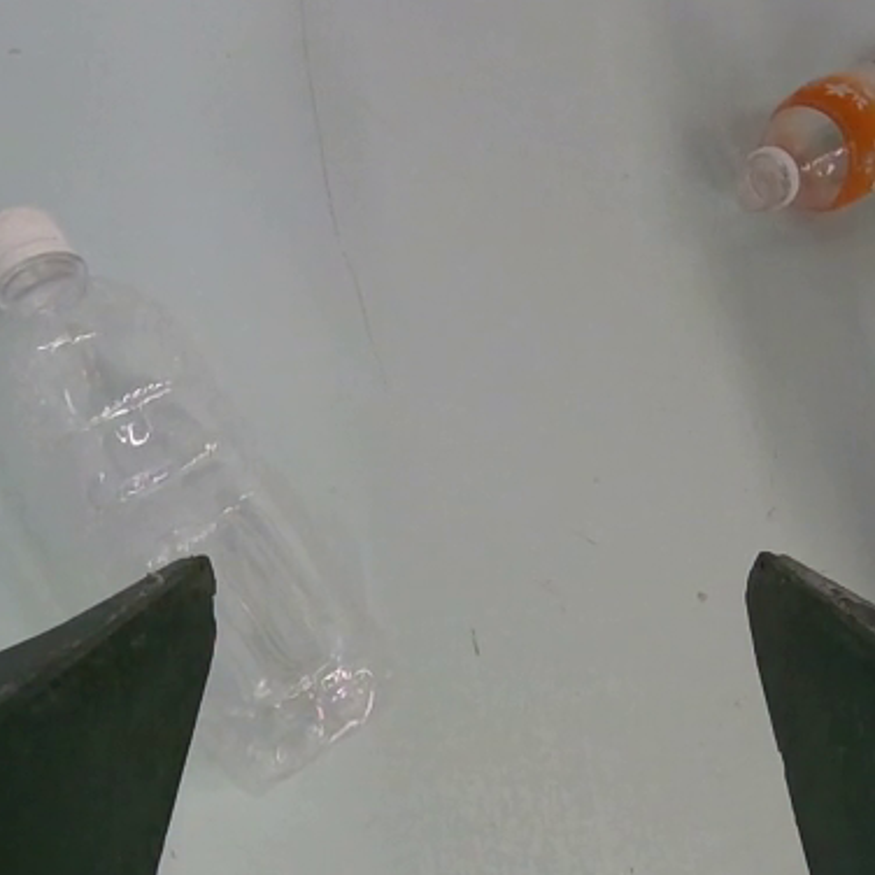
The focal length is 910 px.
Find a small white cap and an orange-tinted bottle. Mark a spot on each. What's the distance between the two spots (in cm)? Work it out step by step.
Small white cap: at (771, 171), depth ≈ 44.8 cm
Orange-tinted bottle: at (864, 119), depth ≈ 44.7 cm
Offset in the image plane ≈ 5.3 cm
Depth offset = 44.8 - 44.7 = 0.1 cm
Distance = √(offset in the image plane² + depth offset²) = √(5.3² + 0.1²) = 5.3 cm
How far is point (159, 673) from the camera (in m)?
0.13
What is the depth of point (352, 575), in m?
0.34
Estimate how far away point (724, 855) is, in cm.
35.4
